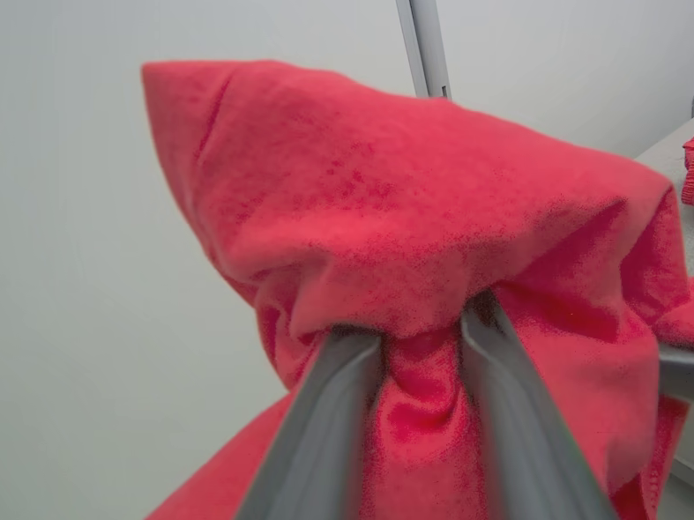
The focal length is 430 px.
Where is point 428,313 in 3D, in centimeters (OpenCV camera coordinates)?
(1.6, 1.0, 8.4)

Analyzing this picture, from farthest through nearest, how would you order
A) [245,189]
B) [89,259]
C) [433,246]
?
1. [89,259]
2. [245,189]
3. [433,246]

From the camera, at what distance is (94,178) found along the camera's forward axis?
522mm

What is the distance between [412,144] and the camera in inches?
3.45

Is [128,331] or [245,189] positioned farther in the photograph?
[128,331]

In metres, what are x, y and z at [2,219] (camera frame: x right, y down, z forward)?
(-0.344, -0.041, 0.494)

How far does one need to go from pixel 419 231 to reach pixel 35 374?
606 millimetres

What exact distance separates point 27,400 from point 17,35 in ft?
1.278

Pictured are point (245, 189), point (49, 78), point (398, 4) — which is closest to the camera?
point (245, 189)

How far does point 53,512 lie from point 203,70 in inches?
27.59

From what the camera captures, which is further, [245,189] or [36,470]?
[36,470]

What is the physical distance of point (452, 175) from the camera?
0.278ft

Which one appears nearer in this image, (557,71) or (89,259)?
(89,259)

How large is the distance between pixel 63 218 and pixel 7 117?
0.357 ft

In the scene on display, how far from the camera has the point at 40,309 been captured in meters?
0.534

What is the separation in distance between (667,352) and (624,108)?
1.192m

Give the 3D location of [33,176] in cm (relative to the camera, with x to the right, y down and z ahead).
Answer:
(-31.6, -8.6, 49.5)

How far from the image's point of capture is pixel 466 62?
72.1 centimetres

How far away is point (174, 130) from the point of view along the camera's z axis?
0.110 metres

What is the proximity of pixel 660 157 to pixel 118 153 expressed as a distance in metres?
0.735

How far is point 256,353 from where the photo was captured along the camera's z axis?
68.4 cm

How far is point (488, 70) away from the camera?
0.750m

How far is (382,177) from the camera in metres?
0.087
